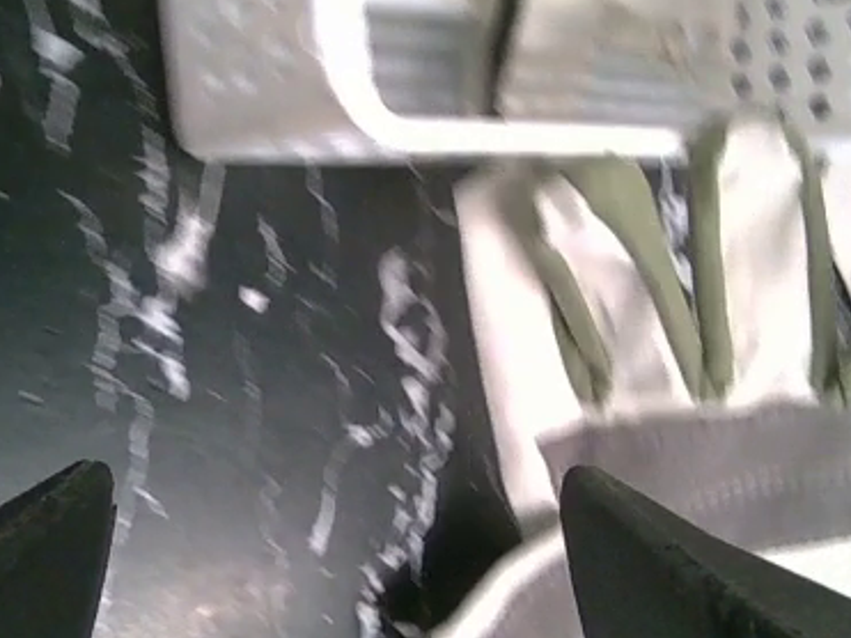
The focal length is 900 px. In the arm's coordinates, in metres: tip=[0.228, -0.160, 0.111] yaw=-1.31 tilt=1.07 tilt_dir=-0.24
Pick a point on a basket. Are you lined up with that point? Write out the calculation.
Basket: pixel (329, 28)
Spot straight below the gripper: (76, 446)
Offset right in the picture ≈ 0.010 m
Offset up in the picture ≈ 0.082 m
Picture right, in the arm's axes = (cos(yaw), sin(yaw)) = (cos(-1.31), sin(-1.31)) = (0.258, -0.966)
Picture up, in the arm's axes = (-sin(yaw), cos(yaw)) = (0.966, 0.258)
Move = offset right × picture right + offset up × picture up = 0.010 × (0.258, -0.966) + 0.082 × (0.966, 0.258) = (0.082, 0.011) m
Goal = tip + move = (0.228, -0.160) + (0.082, 0.011) = (0.310, -0.149) m
Length of the move = √(0.082² + 0.011²) = 0.083 m
Lined up (within 0.02 m)? 0.083 ≥ 0.02, so no
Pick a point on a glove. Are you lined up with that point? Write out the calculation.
Glove: pixel (703, 375)
Spot straight below the gripper: (76, 446)
Offset right in the picture ≈ 0.158 m
Offset up in the picture ≈ 0.019 m
Picture right, in the arm's axes = (cos(yaw), sin(yaw)) = (cos(-1.31), sin(-1.31)) = (0.258, -0.966)
Picture up, in the arm's axes = (-sin(yaw), cos(yaw)) = (0.966, 0.258)
Move = offset right × picture right + offset up × picture up = 0.158 × (0.258, -0.966) + 0.019 × (0.966, 0.258) = (0.059, -0.148) m
Goal = tip + move = (0.228, -0.160) + (0.059, -0.148) = (0.287, -0.308) m
Length of the move = √(0.059² + (-0.148)²) = 0.159 m
Lined up (within 0.02 m)? 0.159 ≥ 0.02, so no
